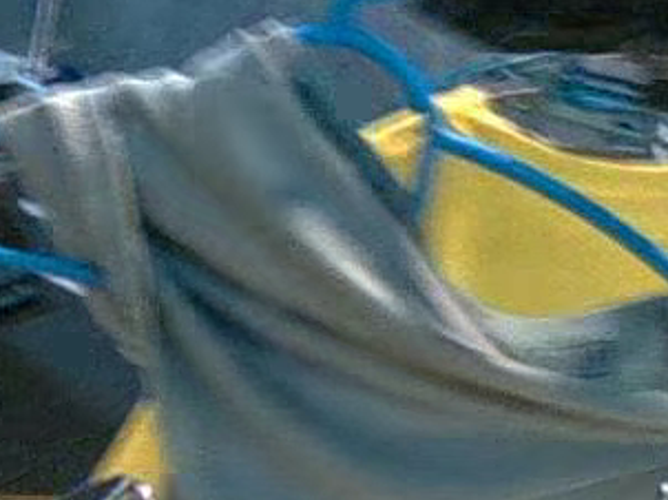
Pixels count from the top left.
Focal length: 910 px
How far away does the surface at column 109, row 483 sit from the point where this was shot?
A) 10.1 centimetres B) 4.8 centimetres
A) 10.1 centimetres
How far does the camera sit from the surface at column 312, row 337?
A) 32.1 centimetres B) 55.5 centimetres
A) 32.1 centimetres
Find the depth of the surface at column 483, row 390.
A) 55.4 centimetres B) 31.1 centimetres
B) 31.1 centimetres
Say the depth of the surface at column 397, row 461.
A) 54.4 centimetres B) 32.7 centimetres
B) 32.7 centimetres
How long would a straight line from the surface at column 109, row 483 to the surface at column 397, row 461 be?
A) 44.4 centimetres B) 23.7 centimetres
B) 23.7 centimetres
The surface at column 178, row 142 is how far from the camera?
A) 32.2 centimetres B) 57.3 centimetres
A) 32.2 centimetres
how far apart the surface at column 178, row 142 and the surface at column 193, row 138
0.7 centimetres
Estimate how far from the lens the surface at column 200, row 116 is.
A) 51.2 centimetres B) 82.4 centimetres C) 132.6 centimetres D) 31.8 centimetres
D) 31.8 centimetres
